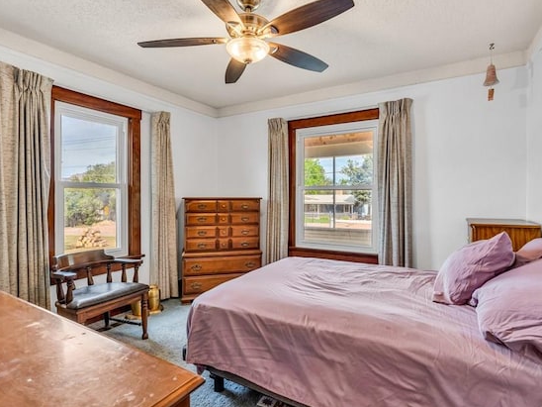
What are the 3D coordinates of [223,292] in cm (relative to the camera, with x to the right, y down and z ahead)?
(-31, 57, 202)

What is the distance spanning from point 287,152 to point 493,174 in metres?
2.30

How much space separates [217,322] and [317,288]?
27.0 inches

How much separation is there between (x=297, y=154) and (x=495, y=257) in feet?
9.36

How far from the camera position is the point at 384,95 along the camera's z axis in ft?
11.8

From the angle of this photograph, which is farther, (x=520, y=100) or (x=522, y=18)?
(x=520, y=100)

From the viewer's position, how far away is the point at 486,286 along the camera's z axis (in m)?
1.62

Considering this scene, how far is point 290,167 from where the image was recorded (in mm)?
4280

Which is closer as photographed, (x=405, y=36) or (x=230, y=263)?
(x=405, y=36)

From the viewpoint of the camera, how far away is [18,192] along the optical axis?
8.53 ft

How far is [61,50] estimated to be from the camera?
2.90m

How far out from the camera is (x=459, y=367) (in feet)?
4.18

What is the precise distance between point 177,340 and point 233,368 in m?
1.29

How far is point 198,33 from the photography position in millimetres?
2565

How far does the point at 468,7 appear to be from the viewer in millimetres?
2218

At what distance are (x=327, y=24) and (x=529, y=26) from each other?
159 centimetres

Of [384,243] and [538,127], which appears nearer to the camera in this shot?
[538,127]

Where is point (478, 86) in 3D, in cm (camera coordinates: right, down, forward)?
(207, -117, 312)

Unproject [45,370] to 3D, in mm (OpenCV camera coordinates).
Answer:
(-542, 401, 762)

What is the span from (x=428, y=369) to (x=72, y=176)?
3.41 meters

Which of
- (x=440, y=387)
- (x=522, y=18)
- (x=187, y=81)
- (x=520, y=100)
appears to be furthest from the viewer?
(x=187, y=81)

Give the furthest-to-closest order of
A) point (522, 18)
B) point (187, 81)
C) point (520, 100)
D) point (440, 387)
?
point (187, 81), point (520, 100), point (522, 18), point (440, 387)

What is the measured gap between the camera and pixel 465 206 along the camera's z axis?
3.21 metres
